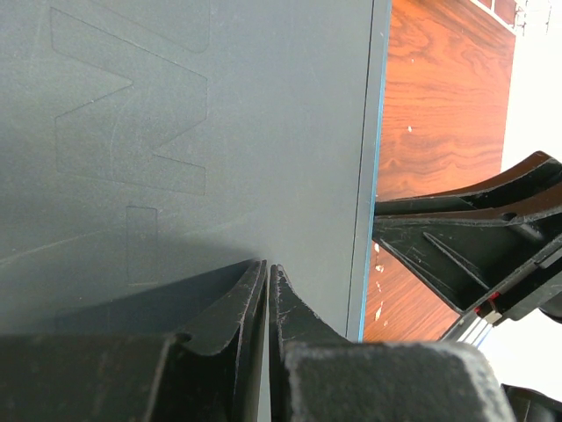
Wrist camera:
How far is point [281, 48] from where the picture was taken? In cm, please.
13.6

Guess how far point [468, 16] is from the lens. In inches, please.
14.7

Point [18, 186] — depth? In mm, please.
82

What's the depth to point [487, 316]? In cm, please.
20.0

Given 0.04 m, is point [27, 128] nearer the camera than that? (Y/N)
N.

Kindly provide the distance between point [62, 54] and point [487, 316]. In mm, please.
232

